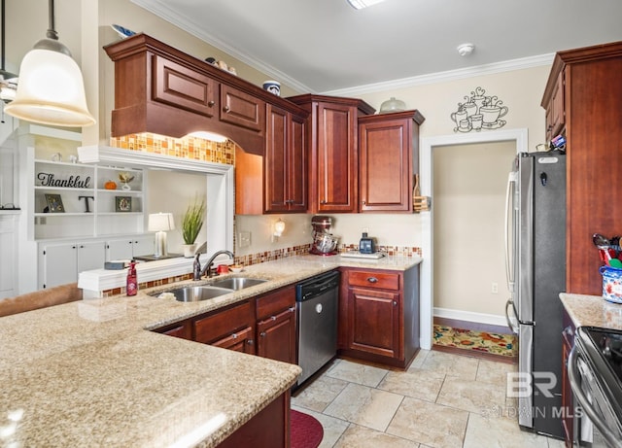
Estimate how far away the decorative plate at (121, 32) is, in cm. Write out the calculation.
Edges: (110, 25), (135, 34)
Real size ≈ 15.2 cm
Size in pixels = √((135 - 110)² + (34 - 25)²) = 27 px
Focal length ≈ 370 px
Distance = focal length · real size / size in pixels = 370 · 15.2 / 27 = 208.3 cm
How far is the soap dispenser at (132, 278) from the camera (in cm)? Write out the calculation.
Edges: (132, 259), (131, 296)
Real size ≈ 21.3 cm
Size in pixels = √((132 - 131)² + (296 - 259)²) = 37 px
Distance = focal length · real size / size in pixels = 370 · 21.3 / 37 = 213.0 cm
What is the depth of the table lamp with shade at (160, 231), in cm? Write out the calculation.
Edges: (159, 212), (165, 256)
Real size ≈ 34.3 cm
Size in pixels = √((165 - 159)² + (256 - 212)²) = 44 px
Distance = focal length · real size / size in pixels = 370 · 34.3 / 44 = 288.4 cm
